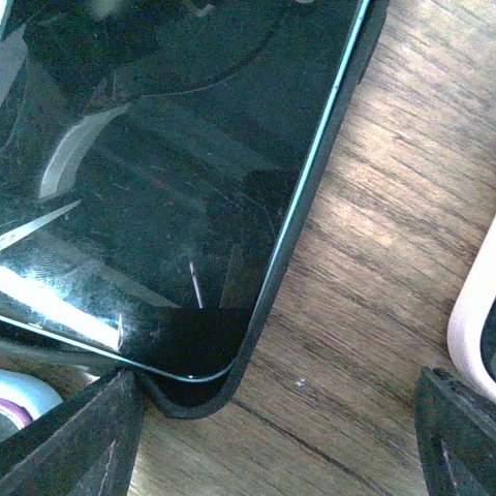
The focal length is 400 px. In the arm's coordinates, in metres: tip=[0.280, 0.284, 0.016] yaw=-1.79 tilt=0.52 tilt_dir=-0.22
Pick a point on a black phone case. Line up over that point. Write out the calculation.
Black phone case: at (181, 400)
Where the gripper would land: (278, 390)
Gap right in the image: about -0.022 m
Gap up in the image: about -0.002 m
Image right, in the arm's axes = (cos(yaw), sin(yaw)) = (cos(-1.79), sin(-1.79)) = (-0.217, -0.976)
Image up, in the arm's axes = (-sin(yaw), cos(yaw)) = (0.976, -0.217)
Move = gap right * image right + gap up * image up = -0.022 * (-0.217, -0.976) + (-0.002) * (0.976, -0.217) = (0.003, 0.022) m
Target = tip + move = (0.280, 0.284) + (0.003, 0.022) = (0.283, 0.306) m
Length of the move = sqrt(0.003^2 + 0.022^2) = 0.022 m
Lined up to begin with (within 0.02 m)? 0.022 >= 0.02, so no
